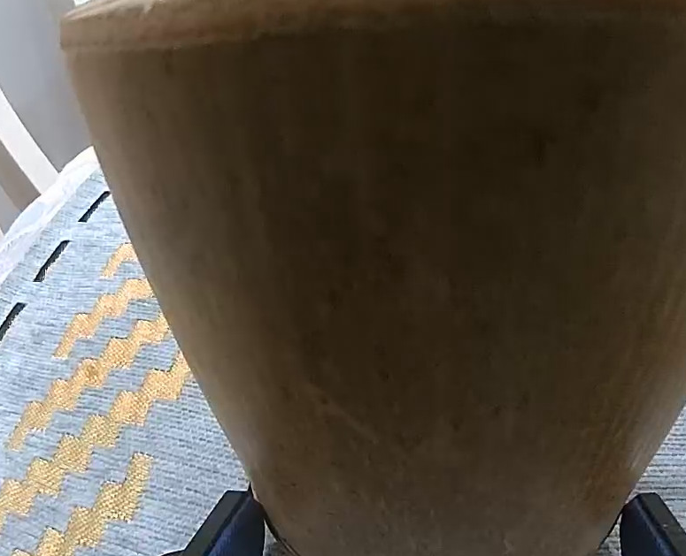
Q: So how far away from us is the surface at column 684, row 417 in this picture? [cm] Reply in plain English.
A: The surface at column 684, row 417 has a depth from the camera of 12.9 cm.
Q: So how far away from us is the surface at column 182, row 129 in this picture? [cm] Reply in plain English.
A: The surface at column 182, row 129 sits 4.2 cm from the camera.
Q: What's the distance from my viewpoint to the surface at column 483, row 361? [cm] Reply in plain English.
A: From where the picture was taken, the surface at column 483, row 361 is about 5.1 cm away.
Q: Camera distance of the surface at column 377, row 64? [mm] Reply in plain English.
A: Seen from the camera, the surface at column 377, row 64 lies at a depth of 34 mm.
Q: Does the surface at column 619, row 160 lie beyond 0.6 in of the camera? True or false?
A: True.
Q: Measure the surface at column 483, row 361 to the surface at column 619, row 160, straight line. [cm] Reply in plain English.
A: The surface at column 619, row 160 lies at a distance from the surface at column 483, row 361 of about 2.4 cm.
